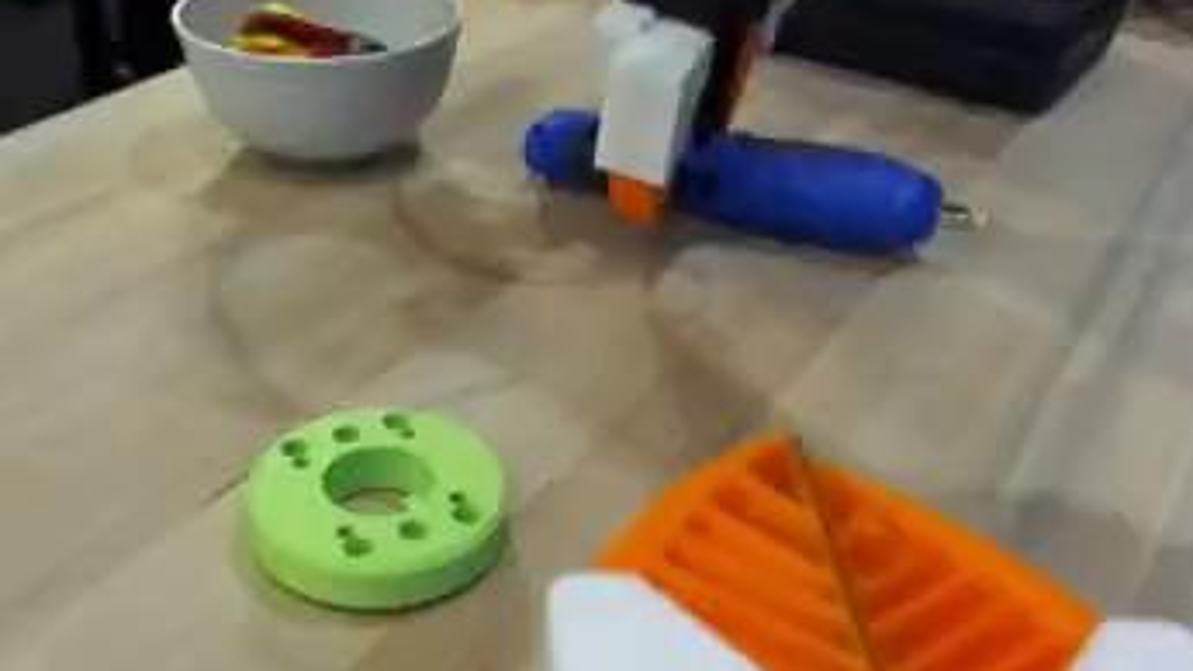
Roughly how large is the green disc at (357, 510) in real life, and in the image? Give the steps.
True size ~ 8.3 cm
Edges: (250, 510), (503, 510)
Size in pixels = 503 - 250 = 253 px
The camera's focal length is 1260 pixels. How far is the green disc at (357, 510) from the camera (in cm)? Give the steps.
Distance from the camera = focal length * true size / size in pixels = 1260 * 8.3 / 253 = 41.3 cm
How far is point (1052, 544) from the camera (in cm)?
44.1
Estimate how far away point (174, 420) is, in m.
0.487
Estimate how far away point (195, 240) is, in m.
0.609
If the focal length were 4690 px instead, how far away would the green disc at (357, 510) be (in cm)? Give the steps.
Distance from the camera = focal length * true size / size in pixels = 4690 * 8.3 / 253 = 153.9 cm
